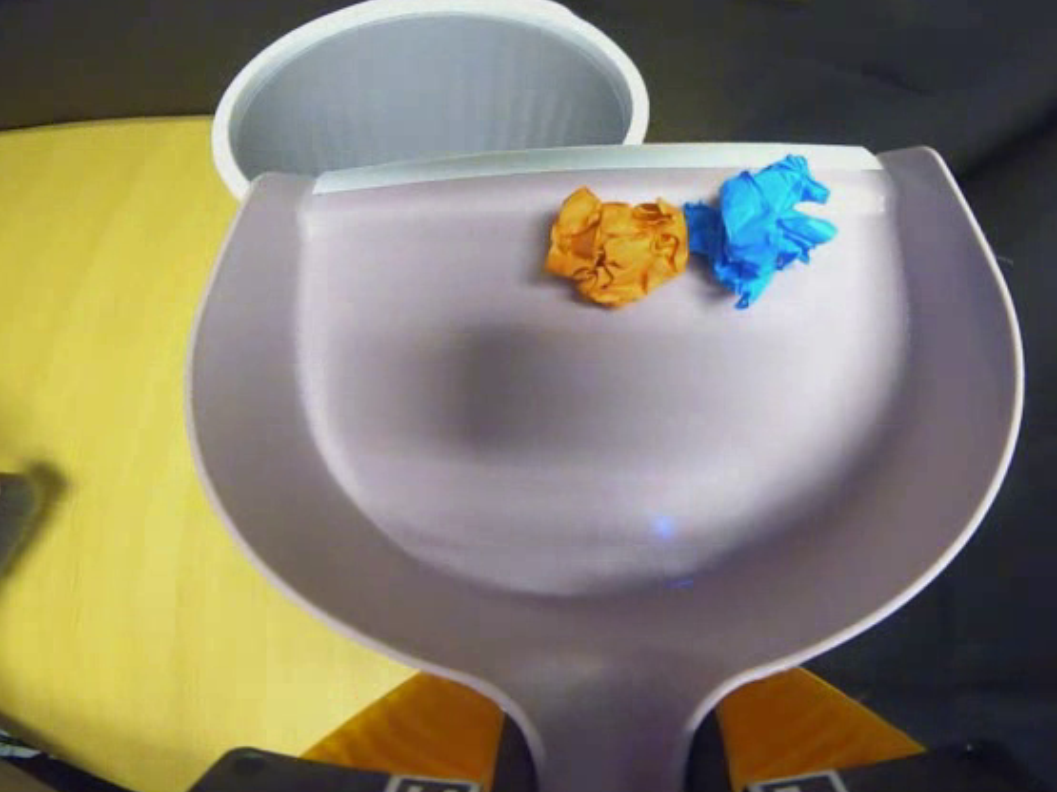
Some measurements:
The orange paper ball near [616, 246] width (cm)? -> 4.0cm
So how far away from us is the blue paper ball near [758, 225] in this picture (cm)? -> 16.6cm
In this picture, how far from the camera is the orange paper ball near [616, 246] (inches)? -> 6.5in
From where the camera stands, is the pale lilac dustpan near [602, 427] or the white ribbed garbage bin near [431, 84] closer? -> the pale lilac dustpan
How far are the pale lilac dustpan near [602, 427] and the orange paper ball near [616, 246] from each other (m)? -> 0.057m
